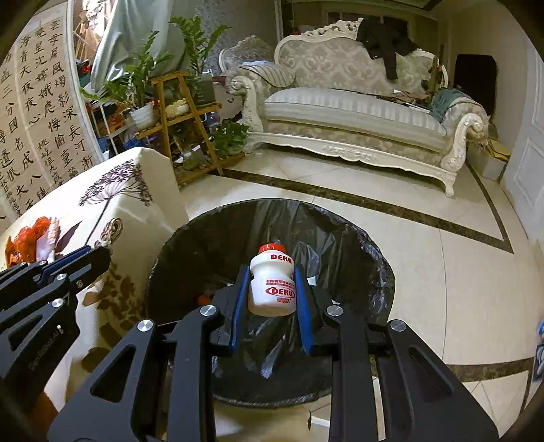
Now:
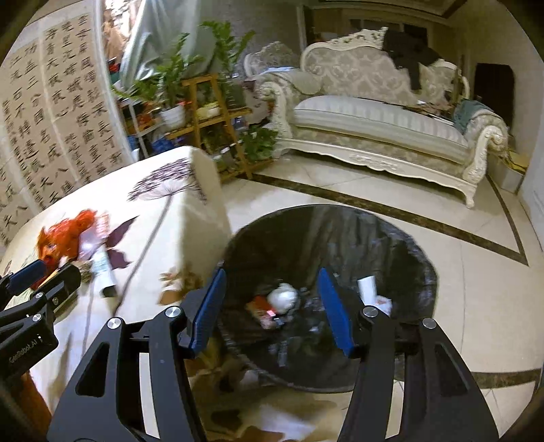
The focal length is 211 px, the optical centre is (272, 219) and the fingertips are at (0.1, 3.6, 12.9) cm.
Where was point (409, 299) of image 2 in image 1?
[364, 300]
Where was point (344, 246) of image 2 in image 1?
[291, 241]
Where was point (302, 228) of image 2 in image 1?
[247, 224]
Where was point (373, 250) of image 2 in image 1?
[325, 245]
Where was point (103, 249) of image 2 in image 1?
[53, 254]
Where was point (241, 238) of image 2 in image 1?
[179, 238]
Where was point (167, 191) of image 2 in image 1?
[108, 194]
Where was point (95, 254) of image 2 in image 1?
[47, 259]
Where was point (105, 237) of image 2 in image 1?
[54, 243]
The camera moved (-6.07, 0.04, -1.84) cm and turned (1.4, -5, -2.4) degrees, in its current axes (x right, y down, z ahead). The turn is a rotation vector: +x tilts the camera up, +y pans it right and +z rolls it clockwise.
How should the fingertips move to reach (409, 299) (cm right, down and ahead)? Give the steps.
Match in image 1: (364, 300)
Lens distortion: too large to triangulate
Depth by eye ≈ 21.2 cm
Right of the camera ≈ 17.4 cm
Down from the camera ≈ 10.2 cm
From the fingertips = (right, down, depth) - fingertips = (17.4, 10.2, 21.2) - (0.1, 3.6, 12.9) = (17.3, 6.6, 8.3) cm
Between the fingers? no
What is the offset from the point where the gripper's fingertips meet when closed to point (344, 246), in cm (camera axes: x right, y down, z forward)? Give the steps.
Match in image 1: (291, 241)
Lens distortion: too large to triangulate
Depth by eye ≈ 31.1 cm
Right of the camera ≈ 11.2 cm
Down from the camera ≈ 4.1 cm
From the fingertips = (right, down, depth) - fingertips = (11.2, 4.1, 31.1) - (0.1, 3.6, 12.9) = (11.1, 0.5, 18.2) cm
Between the fingers? no
